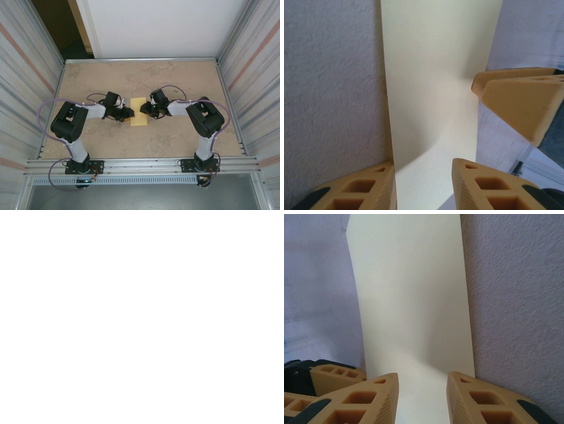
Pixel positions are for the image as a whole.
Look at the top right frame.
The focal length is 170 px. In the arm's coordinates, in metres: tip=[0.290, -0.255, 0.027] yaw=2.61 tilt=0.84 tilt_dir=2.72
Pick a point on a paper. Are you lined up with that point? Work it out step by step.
Paper: pixel (432, 78)
Spot straight below the gripper: (410, 157)
Gap right in the image ≈ 0.017 m
Gap up in the image ≈ 0.045 m
Image right, in the arm's axes = (cos(yaw), sin(yaw)) = (cos(2.61), sin(2.61)) = (-0.862, 0.507)
Image up, in the arm's axes = (-sin(yaw), cos(yaw)) = (-0.507, -0.862)
Move = gap right × image right + gap up × image up = 0.017 × (-0.862, 0.507) + 0.045 × (-0.507, -0.862) = (-0.037, -0.030) m
New position = tip + move = (0.290, -0.255) + (-0.037, -0.030) = (0.253, -0.285) m
Distance to move = √((-0.037)² + (-0.030)²) = 0.048 m
Lined up (within 0.02 m)? 0.048 ≥ 0.02, so no
